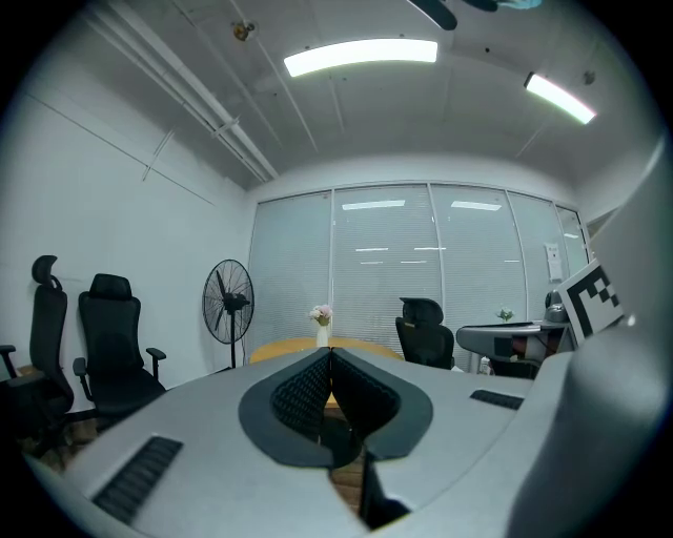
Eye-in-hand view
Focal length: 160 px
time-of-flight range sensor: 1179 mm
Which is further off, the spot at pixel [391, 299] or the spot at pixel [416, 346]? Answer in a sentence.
Between the spot at pixel [391, 299] and the spot at pixel [416, 346], the greater distance from the camera belongs to the spot at pixel [391, 299].
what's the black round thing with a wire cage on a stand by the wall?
it's a standing fan.
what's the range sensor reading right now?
1179 mm
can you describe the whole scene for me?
it's an office-like room with white walls, black office chairs and a glass partition with blinds along the back. a dark gripper with two curved fingers sticks out in the middle, over a grey surface. there's also a round wooden-looking table with flowers on it.
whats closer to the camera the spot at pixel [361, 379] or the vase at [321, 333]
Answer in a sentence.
The nearer to the camera, of the spot at pixel [361, 379] and the vase at [321, 333], is the spot at pixel [361, 379].
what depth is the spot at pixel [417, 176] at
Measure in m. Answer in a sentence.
The distance between the camera and the spot at pixel [417, 176] comes out to 1.59 meters.
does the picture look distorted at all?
yeah, strong fisheye distortion with dark corners
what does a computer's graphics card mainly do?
it renders the images and video that get shown on the screen.
